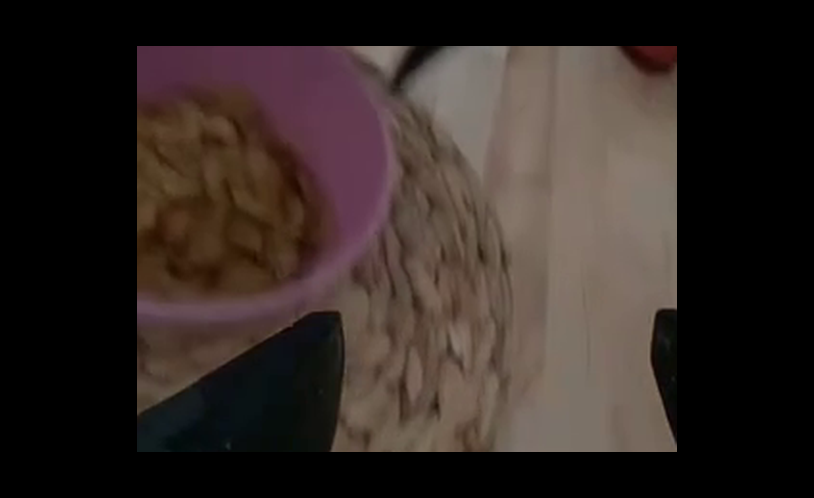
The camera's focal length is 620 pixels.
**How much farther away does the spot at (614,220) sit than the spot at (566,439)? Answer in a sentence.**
The distance from the camera to the spot at (614,220) minus the distance to the spot at (566,439) comes out to 0.102 m.

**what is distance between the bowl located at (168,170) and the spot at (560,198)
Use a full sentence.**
A string stretched from the bowl located at (168,170) to the spot at (560,198) would measure 0.253 m.

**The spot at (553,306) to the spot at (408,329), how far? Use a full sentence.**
The estimated distance from the spot at (408,329) to the spot at (553,306) is 0.098 m.

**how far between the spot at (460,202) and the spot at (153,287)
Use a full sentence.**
The vector from the spot at (460,202) to the spot at (153,287) has a length of 0.185 m.

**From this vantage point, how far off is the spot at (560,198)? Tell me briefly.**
The depth of the spot at (560,198) is 0.411 m.

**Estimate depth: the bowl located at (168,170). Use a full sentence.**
The bowl located at (168,170) appears at a camera distance of 0.254 m.

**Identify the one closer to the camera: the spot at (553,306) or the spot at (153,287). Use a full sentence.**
In the comparison between the spot at (553,306) and the spot at (153,287), the closer to the camera is the spot at (153,287).

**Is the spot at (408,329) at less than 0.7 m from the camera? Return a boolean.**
true

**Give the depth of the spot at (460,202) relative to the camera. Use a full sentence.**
The distance between the lens and the spot at (460,202) is 0.368 m.

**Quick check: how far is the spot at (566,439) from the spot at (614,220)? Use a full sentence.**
As the crow flies, the spot at (566,439) to the spot at (614,220) is 0.168 m.

